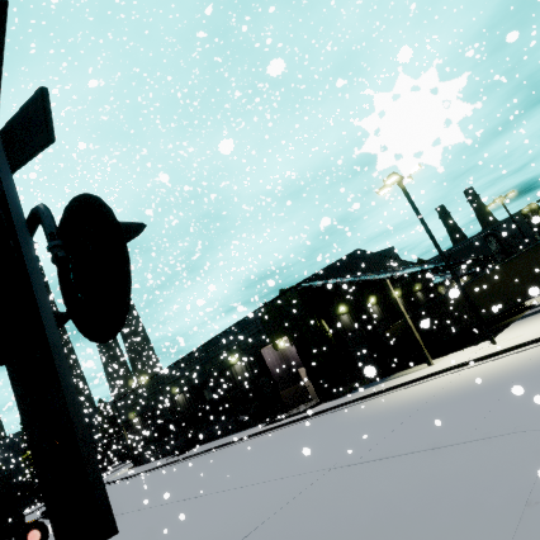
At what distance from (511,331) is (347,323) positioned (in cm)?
1033

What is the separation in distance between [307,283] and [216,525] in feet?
70.9

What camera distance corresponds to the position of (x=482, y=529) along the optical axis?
487 centimetres

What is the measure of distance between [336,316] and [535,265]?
12297 millimetres

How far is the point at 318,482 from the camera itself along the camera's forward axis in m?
9.40

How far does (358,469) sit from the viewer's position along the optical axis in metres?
9.19

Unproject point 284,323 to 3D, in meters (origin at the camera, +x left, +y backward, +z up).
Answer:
(-0.88, -28.75, -3.96)

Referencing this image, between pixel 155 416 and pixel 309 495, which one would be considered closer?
pixel 309 495

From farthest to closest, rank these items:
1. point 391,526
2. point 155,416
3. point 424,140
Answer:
point 155,416, point 391,526, point 424,140

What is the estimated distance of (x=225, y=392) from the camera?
33131 millimetres

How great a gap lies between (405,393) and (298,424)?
25.0 ft

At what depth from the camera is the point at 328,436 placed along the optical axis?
16118mm

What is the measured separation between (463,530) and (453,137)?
5821mm

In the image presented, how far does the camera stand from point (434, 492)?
643 centimetres

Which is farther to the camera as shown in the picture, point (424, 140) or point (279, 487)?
point (279, 487)

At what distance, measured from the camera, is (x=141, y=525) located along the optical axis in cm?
1238

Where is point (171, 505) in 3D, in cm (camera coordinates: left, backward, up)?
(357, -1367, -856)

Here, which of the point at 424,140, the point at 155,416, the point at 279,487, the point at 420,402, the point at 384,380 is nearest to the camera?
the point at 424,140

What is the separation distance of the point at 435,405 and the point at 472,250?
5876cm

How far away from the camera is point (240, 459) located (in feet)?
64.4

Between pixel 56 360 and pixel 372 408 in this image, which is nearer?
pixel 56 360

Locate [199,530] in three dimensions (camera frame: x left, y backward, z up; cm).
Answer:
(172, -922, -637)

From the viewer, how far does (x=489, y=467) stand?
6.61m
